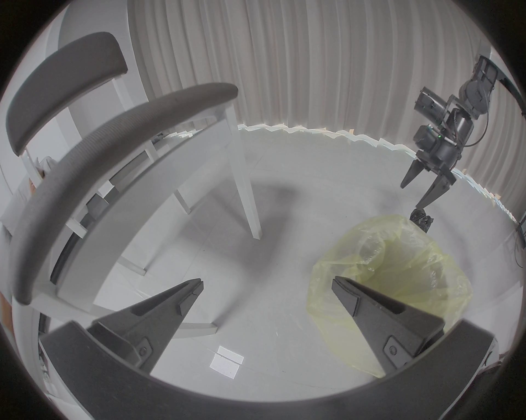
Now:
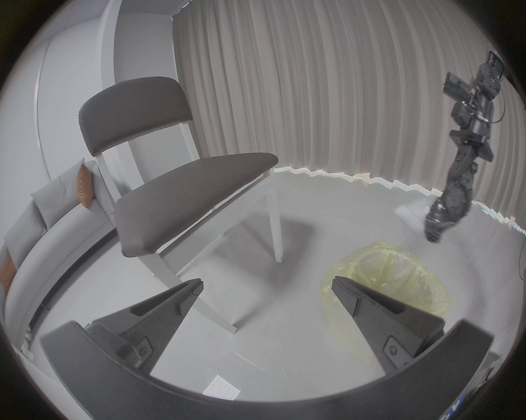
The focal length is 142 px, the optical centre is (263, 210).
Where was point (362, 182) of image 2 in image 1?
[346, 139]
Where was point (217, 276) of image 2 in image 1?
[186, 264]
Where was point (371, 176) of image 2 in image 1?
[355, 133]
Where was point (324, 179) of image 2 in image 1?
[304, 135]
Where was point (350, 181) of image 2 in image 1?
[333, 138]
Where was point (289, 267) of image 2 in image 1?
[270, 243]
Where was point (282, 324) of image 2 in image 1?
[269, 316]
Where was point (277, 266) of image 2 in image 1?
[255, 245]
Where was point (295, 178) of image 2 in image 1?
[271, 136]
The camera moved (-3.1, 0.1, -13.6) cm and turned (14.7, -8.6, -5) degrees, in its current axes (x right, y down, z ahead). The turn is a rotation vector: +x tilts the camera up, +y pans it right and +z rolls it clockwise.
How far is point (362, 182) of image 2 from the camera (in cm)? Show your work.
In image 1: (346, 139)
Lens distortion: too large to triangulate
Depth by eye ≈ 112.3 cm
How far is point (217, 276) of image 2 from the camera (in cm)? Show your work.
In image 1: (186, 264)
Lens distortion: too large to triangulate
Depth by eye ≈ 57.3 cm
